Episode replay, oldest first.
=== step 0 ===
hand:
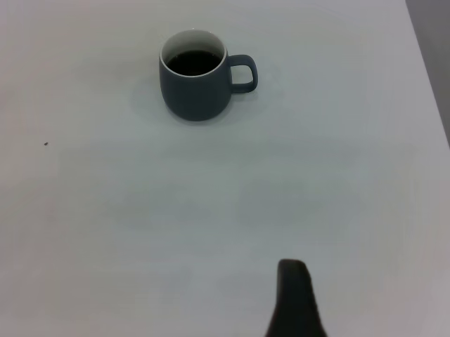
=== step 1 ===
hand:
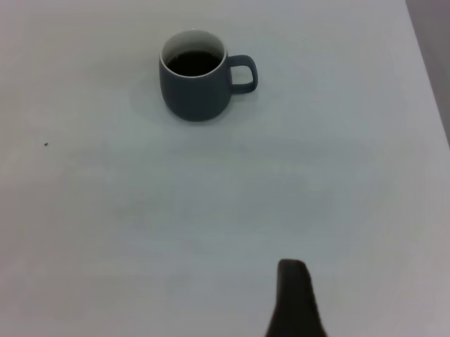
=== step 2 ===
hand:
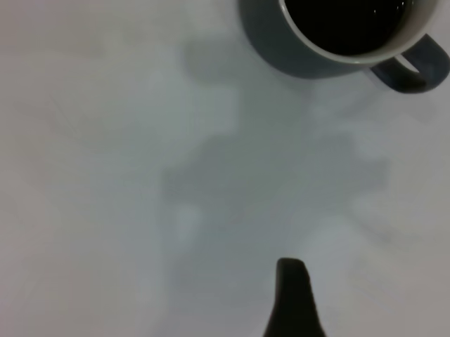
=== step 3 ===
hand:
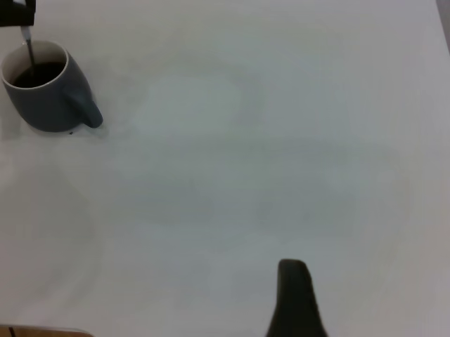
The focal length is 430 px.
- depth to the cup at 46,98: 523 millimetres
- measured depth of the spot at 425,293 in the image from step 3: 467 millimetres
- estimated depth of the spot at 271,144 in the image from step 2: 304 millimetres
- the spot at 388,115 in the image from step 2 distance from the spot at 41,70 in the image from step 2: 240 millimetres
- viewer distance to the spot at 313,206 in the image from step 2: 318 millimetres
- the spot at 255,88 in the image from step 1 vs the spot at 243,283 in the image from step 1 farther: the spot at 255,88 in the image from step 1
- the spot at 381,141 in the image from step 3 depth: 565 millimetres
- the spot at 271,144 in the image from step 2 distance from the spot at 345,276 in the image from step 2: 122 millimetres
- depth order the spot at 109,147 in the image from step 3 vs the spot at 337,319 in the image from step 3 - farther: the spot at 109,147 in the image from step 3
